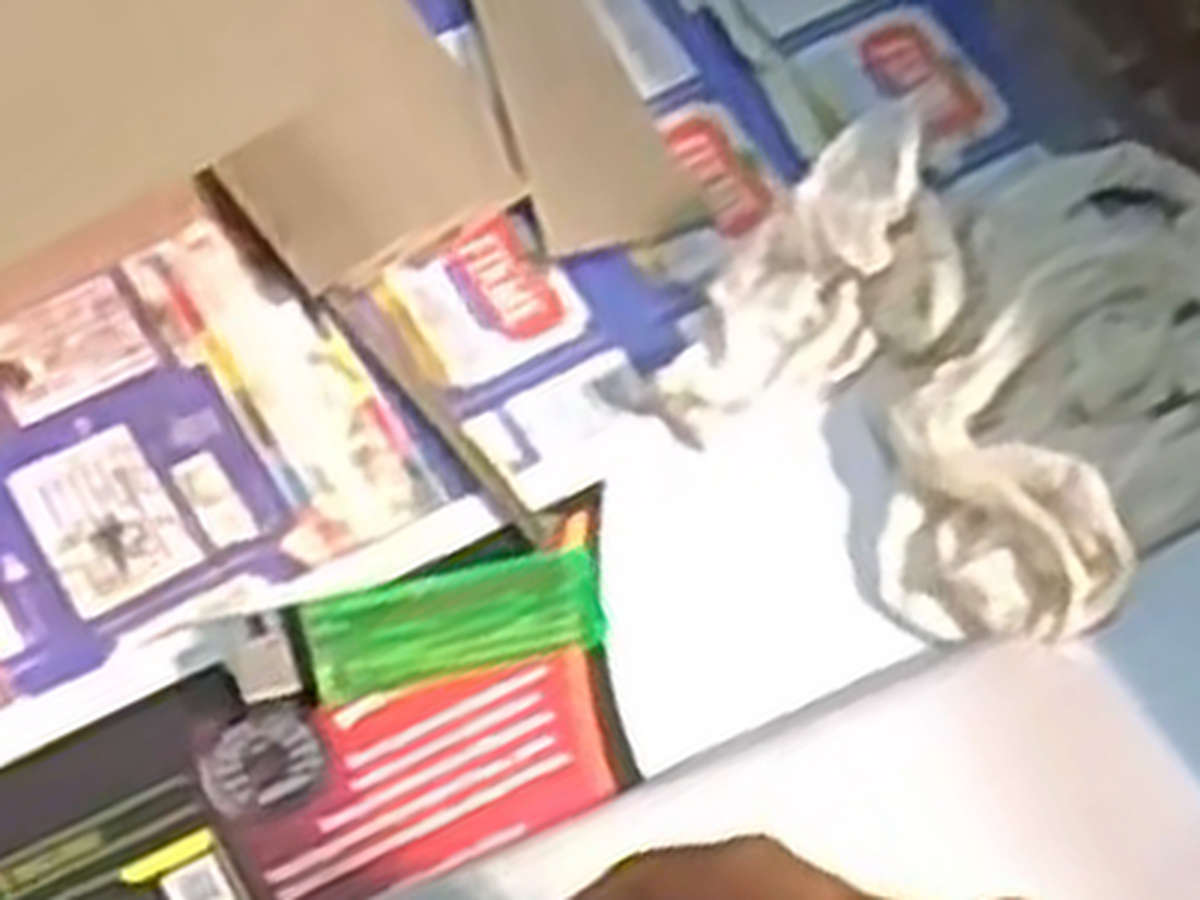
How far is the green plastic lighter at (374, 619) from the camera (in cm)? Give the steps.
Edge pixels: (196, 661), (600, 571)
True size ≈ 8.9 cm
Size in the image = √((600 - 196)² + (661 - 571)²) = 414 px
Focal length ≈ 2280 px
Depth = focal length · true size / size in the image = 2280 · 8.9 / 414 = 49.0 cm
